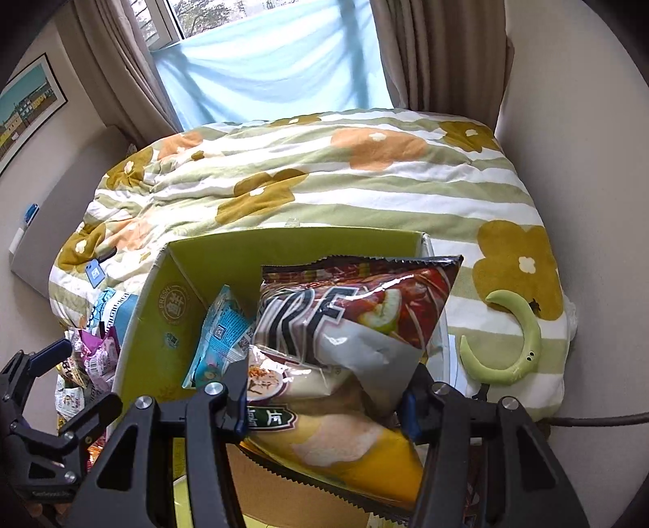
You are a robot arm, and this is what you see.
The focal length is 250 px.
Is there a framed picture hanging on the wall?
Yes, a framed picture hangs on the wall at the left.
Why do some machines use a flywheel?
A flywheel stores energy as it spins, which helps keep the machine's speed steady.
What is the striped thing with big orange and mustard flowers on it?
It is a bedspread or duvet covering a bed.
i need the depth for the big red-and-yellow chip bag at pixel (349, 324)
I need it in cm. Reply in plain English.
About 8 centimeters.
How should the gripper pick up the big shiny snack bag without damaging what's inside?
Grip it gently by the sealed top edge and lift slowly, so the contents don't get crushed.
